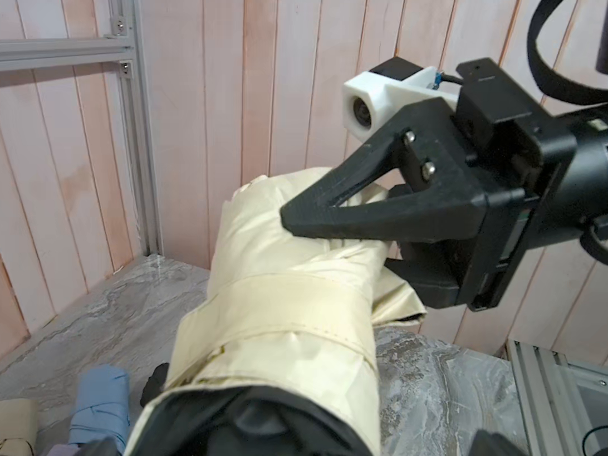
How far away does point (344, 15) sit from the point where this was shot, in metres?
0.536 m
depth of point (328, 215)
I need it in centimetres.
15.1 cm
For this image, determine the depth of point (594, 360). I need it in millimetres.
629 mm
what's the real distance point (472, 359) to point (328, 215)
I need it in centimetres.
56.7 cm
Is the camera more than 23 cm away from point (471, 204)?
no
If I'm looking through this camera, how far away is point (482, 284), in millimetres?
178 mm
